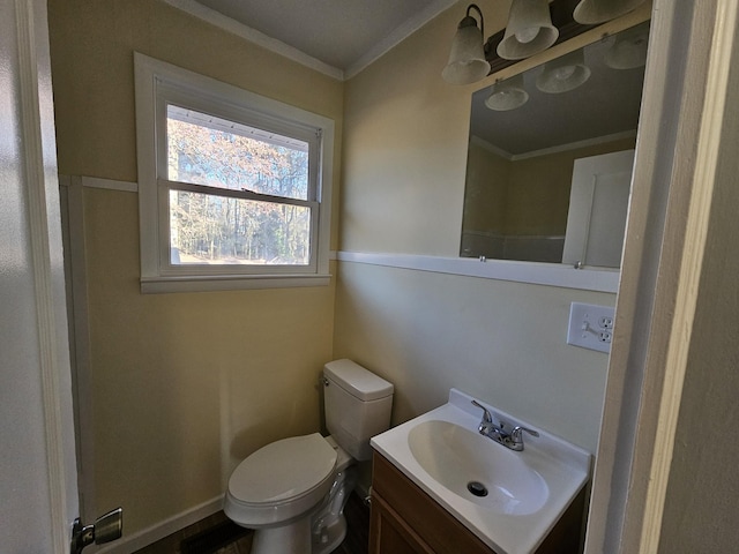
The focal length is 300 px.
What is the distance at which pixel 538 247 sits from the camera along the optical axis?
3.22 ft

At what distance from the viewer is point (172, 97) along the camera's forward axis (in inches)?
51.8

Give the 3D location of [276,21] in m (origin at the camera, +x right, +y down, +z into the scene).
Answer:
(-0.42, -1.16, 1.36)

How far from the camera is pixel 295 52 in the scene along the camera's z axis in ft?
5.07

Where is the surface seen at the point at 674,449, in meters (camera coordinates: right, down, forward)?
(0.34, 0.19, 0.33)

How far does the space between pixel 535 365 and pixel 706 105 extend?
33.9 inches

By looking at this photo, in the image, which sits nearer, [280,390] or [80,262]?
[80,262]

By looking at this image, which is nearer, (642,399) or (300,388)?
(642,399)

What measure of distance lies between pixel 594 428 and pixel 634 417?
0.68m

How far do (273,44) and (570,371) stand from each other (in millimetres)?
1891

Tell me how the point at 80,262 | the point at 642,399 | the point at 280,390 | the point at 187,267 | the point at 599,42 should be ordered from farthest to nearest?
the point at 280,390
the point at 187,267
the point at 80,262
the point at 599,42
the point at 642,399

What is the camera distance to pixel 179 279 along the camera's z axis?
4.43ft

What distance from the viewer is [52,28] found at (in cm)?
103

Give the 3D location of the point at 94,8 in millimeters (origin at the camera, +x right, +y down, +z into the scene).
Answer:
(-1011, -986, 1099)

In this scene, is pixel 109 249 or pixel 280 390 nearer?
pixel 109 249

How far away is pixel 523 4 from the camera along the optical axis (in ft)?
2.68

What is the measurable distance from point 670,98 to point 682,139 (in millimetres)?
47

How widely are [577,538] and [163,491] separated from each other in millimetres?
1705

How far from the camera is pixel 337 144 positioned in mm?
1784

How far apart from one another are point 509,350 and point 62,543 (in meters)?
1.13

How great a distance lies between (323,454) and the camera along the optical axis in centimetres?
139

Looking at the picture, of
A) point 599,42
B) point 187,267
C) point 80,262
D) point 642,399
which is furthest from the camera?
point 187,267

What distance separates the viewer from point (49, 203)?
406mm
